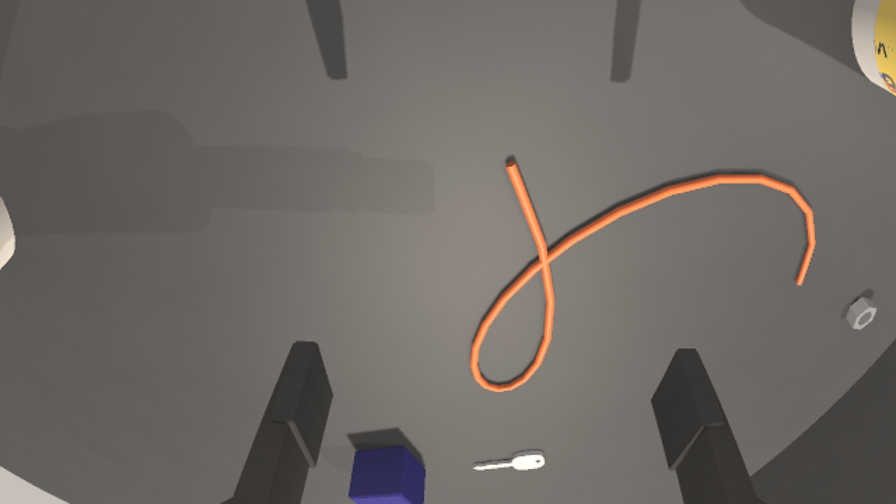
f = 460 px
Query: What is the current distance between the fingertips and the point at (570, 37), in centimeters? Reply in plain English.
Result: I'd put it at 11.4 centimeters.
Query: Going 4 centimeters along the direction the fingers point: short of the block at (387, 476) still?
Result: Yes
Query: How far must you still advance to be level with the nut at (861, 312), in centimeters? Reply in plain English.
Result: Estimated 8.3 centimeters.
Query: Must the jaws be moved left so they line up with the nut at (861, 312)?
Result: No
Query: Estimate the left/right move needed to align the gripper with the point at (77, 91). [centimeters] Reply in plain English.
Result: 18.4 centimeters left.
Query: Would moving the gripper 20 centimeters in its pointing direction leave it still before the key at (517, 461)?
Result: No
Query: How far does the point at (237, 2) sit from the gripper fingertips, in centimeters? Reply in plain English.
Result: That's about 15.2 centimeters.
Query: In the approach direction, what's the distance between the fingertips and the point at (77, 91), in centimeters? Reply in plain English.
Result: 8.4 centimeters forward.
